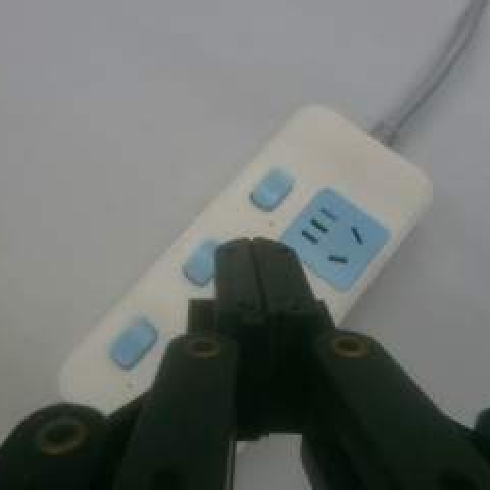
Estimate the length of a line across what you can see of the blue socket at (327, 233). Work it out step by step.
Real span ≈ 3.4 cm
Endpoints: (301, 213), (368, 264)
Span in pixels = √((368 - 301)² + (264 - 213)²) = 84 px
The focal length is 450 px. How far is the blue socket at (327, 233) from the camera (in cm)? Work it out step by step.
Depth = focal length · real span / span in pixels = 450 · 3.4 / 84 = 18.2 cm
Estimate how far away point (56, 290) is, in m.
0.207
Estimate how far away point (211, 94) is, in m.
0.240
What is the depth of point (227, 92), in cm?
24.1
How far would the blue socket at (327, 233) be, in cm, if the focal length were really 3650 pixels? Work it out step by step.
Depth = focal length · real span / span in pixels = 3650 · 3.4 / 84 = 147.7 cm
